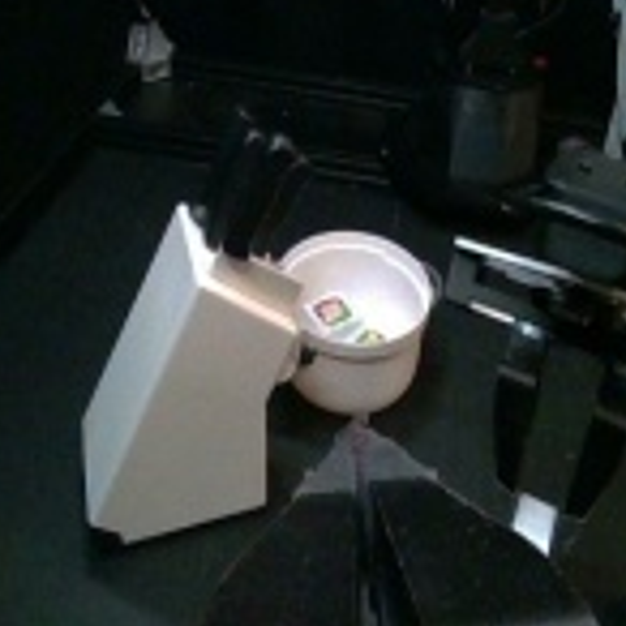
Is the small white pot at 366,310 more than 40 cm from where the picture was taken?
[a] No [b] Yes
b
Is the surface at 255,199 more than 19 cm from where the picture was taken?
[a] No [b] Yes
b
Is the surface at 40,580 more than 20 cm from where the picture was taken?
[a] Yes [b] No
a
Is the surface at 598,259 more than 50 cm from where the picture was taken?
[a] No [b] Yes
a
Is the surface at 478,2 more than 100 cm from where the picture was taken?
[a] Yes [b] No
b
